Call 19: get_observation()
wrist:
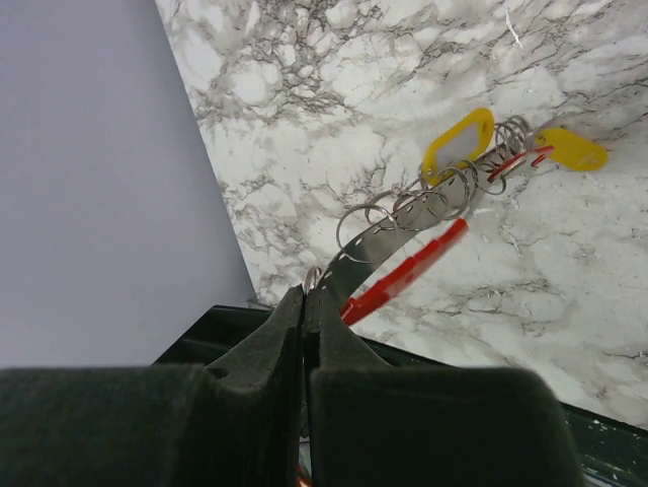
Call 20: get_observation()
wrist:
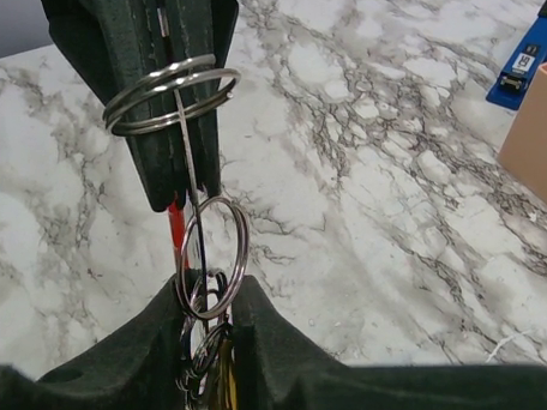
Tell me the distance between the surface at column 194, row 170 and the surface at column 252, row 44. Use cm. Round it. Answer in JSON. {"result_cm": 49}
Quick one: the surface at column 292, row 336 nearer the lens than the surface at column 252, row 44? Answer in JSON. {"result": true}
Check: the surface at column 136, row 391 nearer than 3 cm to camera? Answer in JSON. {"result": false}
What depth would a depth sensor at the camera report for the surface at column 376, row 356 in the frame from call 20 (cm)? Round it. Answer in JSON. {"result_cm": 30}
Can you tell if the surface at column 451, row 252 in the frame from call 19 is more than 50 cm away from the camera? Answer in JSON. {"result": false}
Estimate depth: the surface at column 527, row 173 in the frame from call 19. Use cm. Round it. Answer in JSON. {"result_cm": 29}
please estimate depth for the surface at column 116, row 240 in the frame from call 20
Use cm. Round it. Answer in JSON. {"result_cm": 36}
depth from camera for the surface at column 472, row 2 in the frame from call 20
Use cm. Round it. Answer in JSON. {"result_cm": 60}
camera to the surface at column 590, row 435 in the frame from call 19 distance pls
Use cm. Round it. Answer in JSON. {"result_cm": 33}
